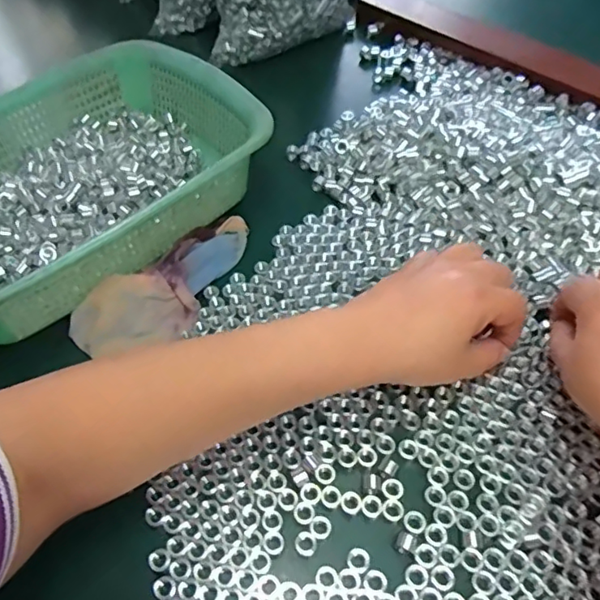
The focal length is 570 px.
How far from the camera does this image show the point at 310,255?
1.493 ft

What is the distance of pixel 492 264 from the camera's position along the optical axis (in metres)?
0.375

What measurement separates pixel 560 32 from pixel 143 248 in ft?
2.371

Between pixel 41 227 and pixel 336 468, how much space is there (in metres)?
0.290

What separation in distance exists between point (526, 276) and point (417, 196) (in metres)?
0.106

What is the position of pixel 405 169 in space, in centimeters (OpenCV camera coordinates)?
(8.7, -11.0, 49.0)

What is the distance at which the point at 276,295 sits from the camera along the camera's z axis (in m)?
0.433

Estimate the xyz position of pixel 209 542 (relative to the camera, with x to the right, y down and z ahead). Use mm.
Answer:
(-53, 141, 328)

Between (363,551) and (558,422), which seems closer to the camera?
(363,551)

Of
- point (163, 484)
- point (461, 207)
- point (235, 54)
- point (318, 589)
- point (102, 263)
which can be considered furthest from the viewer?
point (235, 54)

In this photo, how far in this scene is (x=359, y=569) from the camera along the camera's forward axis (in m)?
0.318

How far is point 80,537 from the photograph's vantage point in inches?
12.68

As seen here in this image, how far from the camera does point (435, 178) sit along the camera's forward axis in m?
0.479

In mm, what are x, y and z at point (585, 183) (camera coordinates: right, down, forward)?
(211, -87, 449)

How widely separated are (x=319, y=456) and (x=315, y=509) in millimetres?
33

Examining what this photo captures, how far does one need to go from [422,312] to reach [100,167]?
0.978ft

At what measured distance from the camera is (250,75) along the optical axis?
2.092 ft

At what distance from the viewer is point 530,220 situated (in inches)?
17.92

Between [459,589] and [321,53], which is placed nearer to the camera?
[459,589]

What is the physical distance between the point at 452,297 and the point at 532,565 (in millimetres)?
149

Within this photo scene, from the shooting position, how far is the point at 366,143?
514mm

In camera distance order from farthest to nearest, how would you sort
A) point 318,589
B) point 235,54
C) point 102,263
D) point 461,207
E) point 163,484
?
point 235,54, point 461,207, point 102,263, point 163,484, point 318,589

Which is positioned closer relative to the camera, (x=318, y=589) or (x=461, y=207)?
(x=318, y=589)
